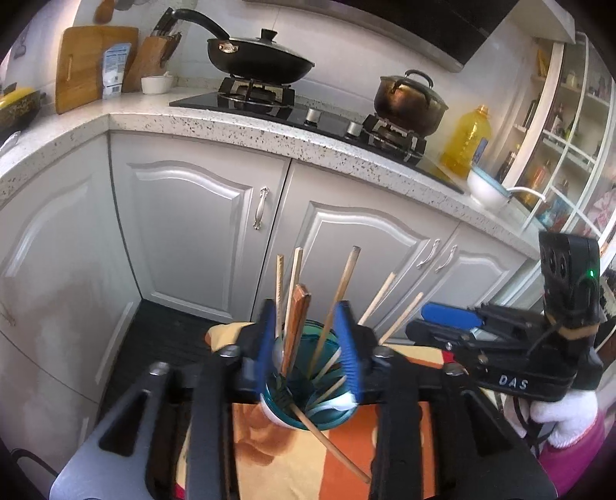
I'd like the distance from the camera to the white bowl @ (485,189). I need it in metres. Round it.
It's roughly 0.48 metres from the lens.

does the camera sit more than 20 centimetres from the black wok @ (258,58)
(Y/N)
Y

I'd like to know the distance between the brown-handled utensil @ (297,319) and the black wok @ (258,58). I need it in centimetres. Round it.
It's about 58 centimetres.

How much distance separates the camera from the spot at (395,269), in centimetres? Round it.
Roughly 62 centimetres from the viewpoint.

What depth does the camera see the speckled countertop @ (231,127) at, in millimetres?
Approximately 365 millimetres.

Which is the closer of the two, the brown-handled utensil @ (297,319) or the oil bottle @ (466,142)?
Pretty sure it's the brown-handled utensil.

